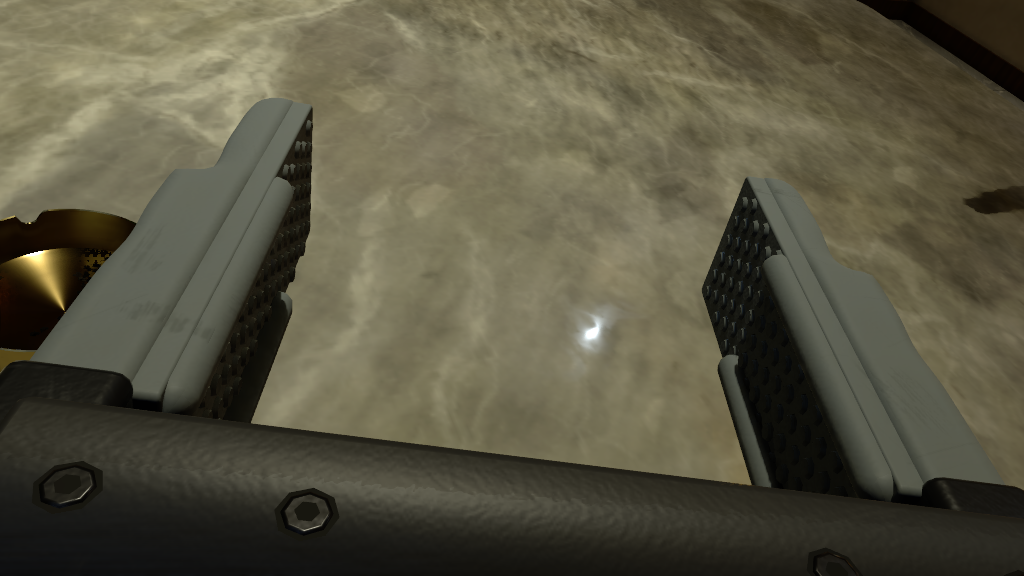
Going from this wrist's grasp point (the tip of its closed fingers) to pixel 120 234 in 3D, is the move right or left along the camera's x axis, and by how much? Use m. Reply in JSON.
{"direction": "left", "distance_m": 0.218}

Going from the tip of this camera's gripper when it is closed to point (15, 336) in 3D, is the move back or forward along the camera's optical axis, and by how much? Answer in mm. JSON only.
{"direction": "forward", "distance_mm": 230}

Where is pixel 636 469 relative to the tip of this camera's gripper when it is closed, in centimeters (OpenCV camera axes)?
(6.3, 11.1, 25.5)

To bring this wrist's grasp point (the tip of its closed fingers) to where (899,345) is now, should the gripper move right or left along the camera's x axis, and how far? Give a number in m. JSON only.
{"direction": "right", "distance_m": 0.053}

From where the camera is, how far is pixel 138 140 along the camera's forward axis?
52.0 centimetres

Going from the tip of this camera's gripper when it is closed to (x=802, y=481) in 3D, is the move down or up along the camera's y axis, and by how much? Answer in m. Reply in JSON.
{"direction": "down", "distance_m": 0.044}

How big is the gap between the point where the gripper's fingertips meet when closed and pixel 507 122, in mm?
506

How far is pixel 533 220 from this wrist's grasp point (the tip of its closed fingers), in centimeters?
39.9

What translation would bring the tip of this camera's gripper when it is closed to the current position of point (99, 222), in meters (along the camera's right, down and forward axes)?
(-0.227, -0.019, 0.273)

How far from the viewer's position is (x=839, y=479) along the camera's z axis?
0.101 meters

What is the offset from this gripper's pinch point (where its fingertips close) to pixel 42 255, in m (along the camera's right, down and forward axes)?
(-0.258, -0.001, 0.273)

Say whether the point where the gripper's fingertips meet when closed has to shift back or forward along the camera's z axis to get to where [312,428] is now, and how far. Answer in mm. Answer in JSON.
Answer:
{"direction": "forward", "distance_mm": 230}

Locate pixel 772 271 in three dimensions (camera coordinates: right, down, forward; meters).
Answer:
(0.042, -0.003, 0.124)

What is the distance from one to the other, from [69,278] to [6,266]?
0.032m

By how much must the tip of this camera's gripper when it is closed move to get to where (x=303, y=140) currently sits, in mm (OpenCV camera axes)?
(-38, -9, -16)

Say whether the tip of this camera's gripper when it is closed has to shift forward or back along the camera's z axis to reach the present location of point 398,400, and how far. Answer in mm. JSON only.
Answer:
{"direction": "forward", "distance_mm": 254}

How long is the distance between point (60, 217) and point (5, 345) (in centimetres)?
7.8

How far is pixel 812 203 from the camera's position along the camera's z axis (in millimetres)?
655

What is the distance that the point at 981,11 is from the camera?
10.898 feet
